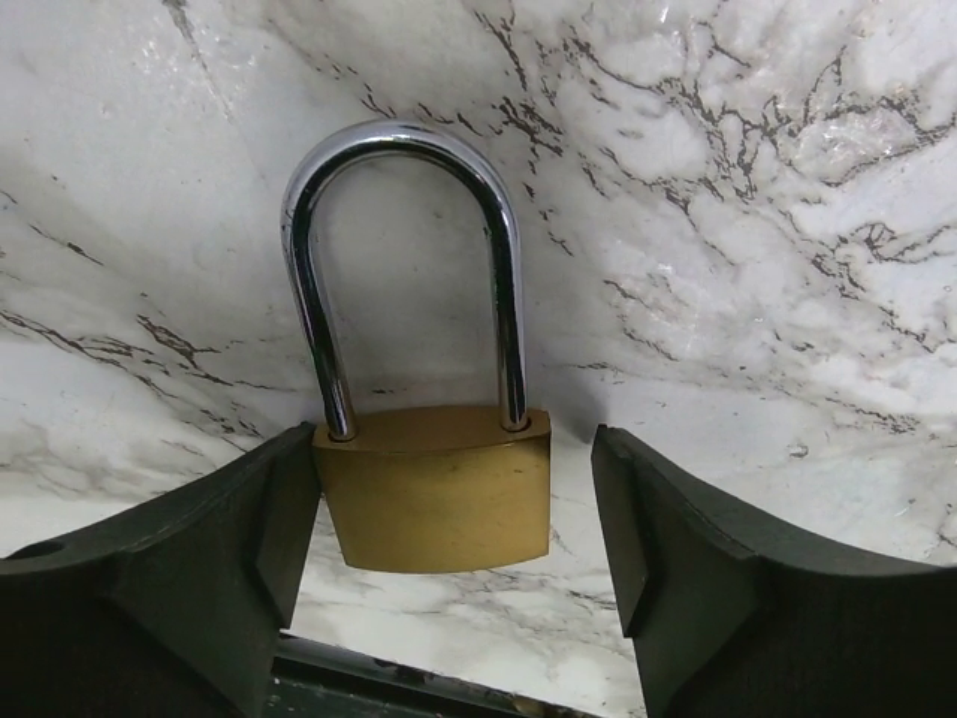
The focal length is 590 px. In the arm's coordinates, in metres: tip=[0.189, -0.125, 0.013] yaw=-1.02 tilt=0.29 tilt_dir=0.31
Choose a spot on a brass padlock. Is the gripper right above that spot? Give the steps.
Brass padlock: at (437, 489)
Going straight down, the gripper lands at: (457, 440)
Offset right in the picture: about -0.006 m
Offset up in the picture: about -0.004 m
Picture right, in the arm's axes = (cos(yaw), sin(yaw)) = (cos(-1.02), sin(-1.02)) = (0.523, -0.852)
Picture up, in the arm's axes = (-sin(yaw), cos(yaw)) = (0.852, 0.523)
Move = offset right * picture right + offset up * picture up = -0.006 * (0.523, -0.852) + (-0.004) * (0.852, 0.523) = (-0.007, 0.003) m
Goal = tip + move = (0.189, -0.125) + (-0.007, 0.003) = (0.182, -0.122) m
Distance to move = sqrt((-0.007)^2 + 0.003^2) = 0.008 m
Lined up (within 0.02 m)? 0.008 < 0.02, so yes
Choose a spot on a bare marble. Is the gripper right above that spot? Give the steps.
Bare marble: at (728, 171)
Going straight down, the gripper lands at: (457, 440)
Offset right in the picture: about 0.056 m
Offset up in the picture: about 0.066 m
Picture right, in the arm's axes = (cos(yaw), sin(yaw)) = (cos(-1.02), sin(-1.02)) = (0.523, -0.852)
Picture up, in the arm's axes = (-sin(yaw), cos(yaw)) = (0.852, 0.523)
Move = offset right * picture right + offset up * picture up = 0.056 * (0.523, -0.852) + 0.066 * (0.852, 0.523) = (0.086, -0.013) m
Goal = tip + move = (0.189, -0.125) + (0.086, -0.013) = (0.275, -0.138) m
Distance to move = sqrt(0.086^2 + (-0.013)^2) = 0.087 m
Lined up (within 0.02 m)? 0.087 >= 0.02, so no
